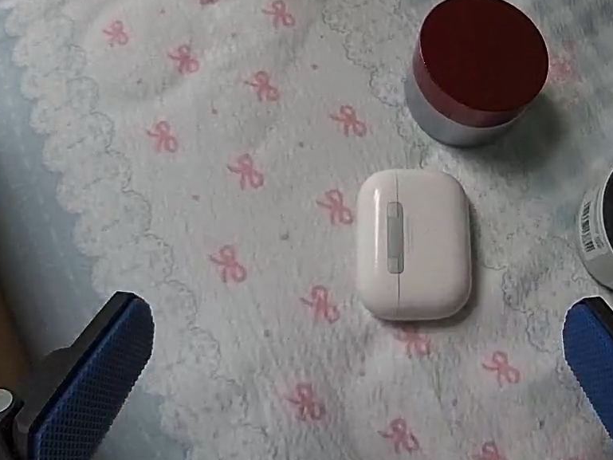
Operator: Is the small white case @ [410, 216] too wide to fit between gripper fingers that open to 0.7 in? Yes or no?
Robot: yes
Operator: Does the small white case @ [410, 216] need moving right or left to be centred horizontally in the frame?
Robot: left
